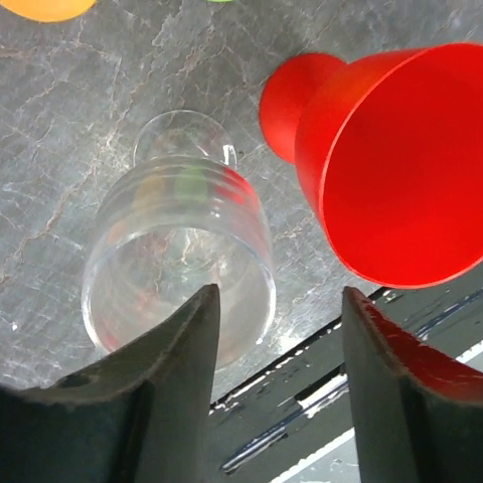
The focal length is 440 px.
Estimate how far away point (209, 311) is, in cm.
12.3
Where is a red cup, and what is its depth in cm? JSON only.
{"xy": [406, 128], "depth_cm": 18.5}
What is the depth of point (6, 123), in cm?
25.8
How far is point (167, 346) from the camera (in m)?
0.092
